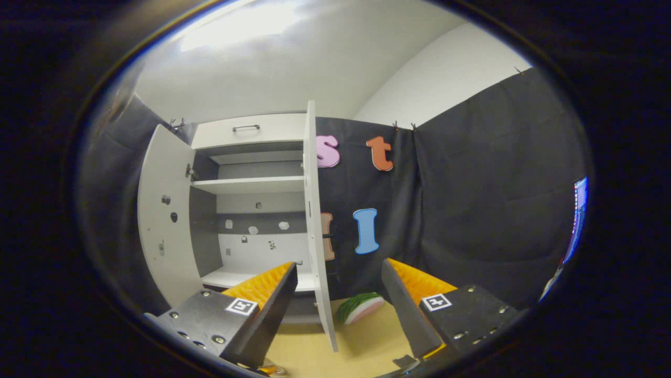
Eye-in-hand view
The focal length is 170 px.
Compute the depth of the spot at pixel column 350, row 147 in camera coordinates. 102.1 centimeters
I need the depth offset of the spot at pixel column 455, row 104 relative to the spot at pixel column 459, row 107, please. 11.6 centimeters
Depth of the watermelon-slice toy at column 361, row 307 from the viewer? 61.6 centimeters
What's the depth to the spot at pixel column 431, row 130? 103.2 centimeters
From the camera, how far is the spot at pixel column 325, row 96? 205.3 centimeters
